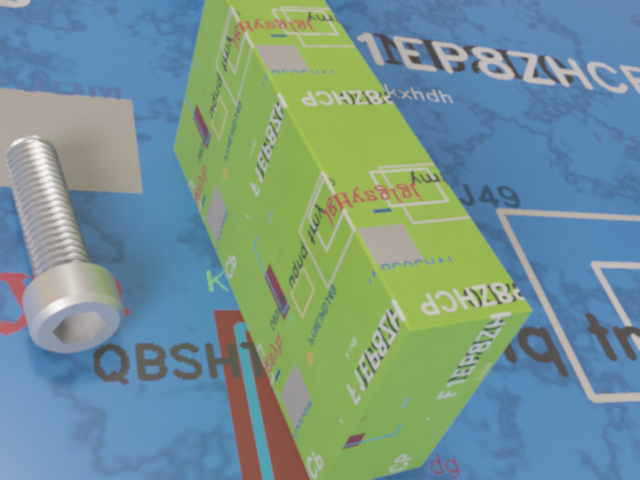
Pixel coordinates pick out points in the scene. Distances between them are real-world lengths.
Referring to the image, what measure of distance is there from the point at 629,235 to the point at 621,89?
148 mm

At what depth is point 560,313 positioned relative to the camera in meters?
0.378

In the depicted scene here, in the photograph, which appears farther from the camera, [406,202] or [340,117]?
[340,117]

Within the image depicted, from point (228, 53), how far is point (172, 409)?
0.129m

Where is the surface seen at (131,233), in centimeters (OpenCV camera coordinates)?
(-7.5, -0.3, 33.9)

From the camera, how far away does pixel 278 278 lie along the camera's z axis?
0.291 meters

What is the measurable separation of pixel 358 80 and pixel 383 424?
11.8 cm

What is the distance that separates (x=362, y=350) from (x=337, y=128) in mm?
74

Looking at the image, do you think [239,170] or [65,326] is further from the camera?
[239,170]

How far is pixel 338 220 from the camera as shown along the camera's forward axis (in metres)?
0.249

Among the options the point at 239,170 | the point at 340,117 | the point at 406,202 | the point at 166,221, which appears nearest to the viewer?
the point at 406,202

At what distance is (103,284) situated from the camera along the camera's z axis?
28.0 cm

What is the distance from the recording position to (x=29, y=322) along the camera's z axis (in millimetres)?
276

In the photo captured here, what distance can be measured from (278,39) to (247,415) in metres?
0.132

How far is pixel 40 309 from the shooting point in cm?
27.1

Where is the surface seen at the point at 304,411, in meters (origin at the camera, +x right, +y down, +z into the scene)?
(-0.005, 0.057, 0.283)

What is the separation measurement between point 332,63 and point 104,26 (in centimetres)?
18.1

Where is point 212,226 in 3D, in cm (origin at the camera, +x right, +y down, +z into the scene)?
(-4.4, -0.5, 34.4)

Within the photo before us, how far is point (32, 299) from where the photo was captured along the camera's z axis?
0.276 m

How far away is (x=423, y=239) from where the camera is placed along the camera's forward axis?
24.7 cm

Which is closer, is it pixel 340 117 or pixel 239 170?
pixel 340 117

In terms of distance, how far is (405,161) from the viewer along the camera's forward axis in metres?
0.271

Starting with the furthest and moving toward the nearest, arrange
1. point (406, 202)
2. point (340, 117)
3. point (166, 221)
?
1. point (166, 221)
2. point (340, 117)
3. point (406, 202)
